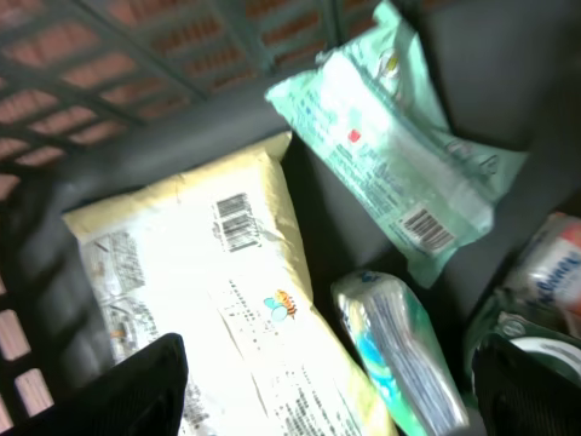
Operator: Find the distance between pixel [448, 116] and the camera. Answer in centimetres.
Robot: 19.6 cm
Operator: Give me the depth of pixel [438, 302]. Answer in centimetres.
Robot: 20.5 cm
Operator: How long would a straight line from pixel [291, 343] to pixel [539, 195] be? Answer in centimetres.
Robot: 14.6 cm
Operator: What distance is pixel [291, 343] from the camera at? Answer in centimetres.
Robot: 18.0 cm
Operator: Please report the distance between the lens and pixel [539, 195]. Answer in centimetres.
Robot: 19.2 cm
